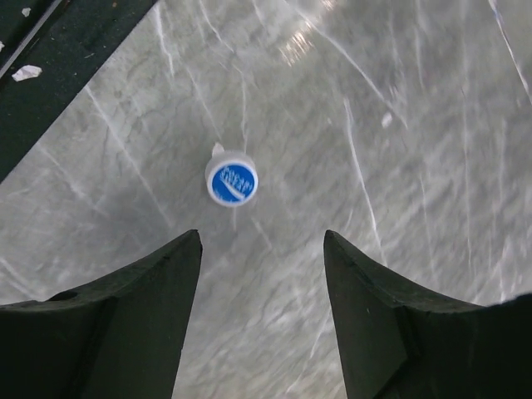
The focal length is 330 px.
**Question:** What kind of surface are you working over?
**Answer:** A grey, scratched, shiny surface

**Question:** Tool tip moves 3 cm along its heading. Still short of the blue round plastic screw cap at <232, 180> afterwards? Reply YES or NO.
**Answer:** YES

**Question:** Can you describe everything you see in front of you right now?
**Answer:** I see a small round white object with a blue top and a white mark on it, lying on a grey, scuffed, shiny surface. Two black gripper fingers reach in from the bottom of the view. A dark strip crosses the upper left corner, with a small pale fleck on it.

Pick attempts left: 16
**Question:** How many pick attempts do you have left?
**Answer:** 16 attempts

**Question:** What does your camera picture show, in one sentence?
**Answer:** It shows a small round blue and white cap-like object on a scratched grey surface, with my two black gripper fingers below it.

